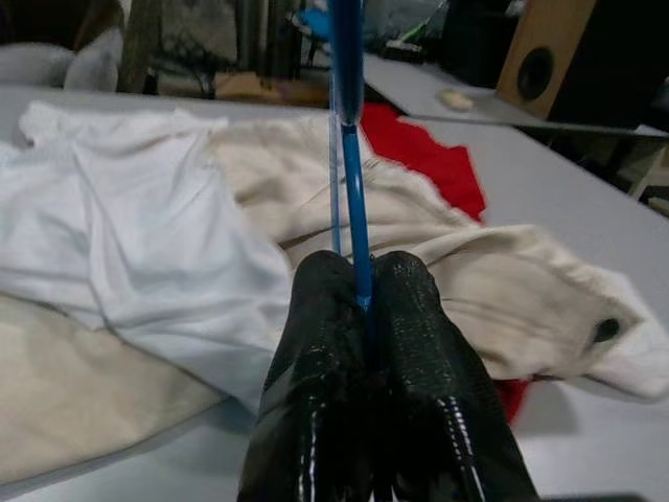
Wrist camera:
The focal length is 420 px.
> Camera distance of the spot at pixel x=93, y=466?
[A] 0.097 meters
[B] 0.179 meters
B
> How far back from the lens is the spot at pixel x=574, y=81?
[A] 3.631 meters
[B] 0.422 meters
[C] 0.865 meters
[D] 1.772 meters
C
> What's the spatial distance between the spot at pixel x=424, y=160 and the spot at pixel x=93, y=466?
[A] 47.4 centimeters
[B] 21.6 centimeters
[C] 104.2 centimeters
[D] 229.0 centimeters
A
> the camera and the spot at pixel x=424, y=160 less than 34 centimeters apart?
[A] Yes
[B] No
B
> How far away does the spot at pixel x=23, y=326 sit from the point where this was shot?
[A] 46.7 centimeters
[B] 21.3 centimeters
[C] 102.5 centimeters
B
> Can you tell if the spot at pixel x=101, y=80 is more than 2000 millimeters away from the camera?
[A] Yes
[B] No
B
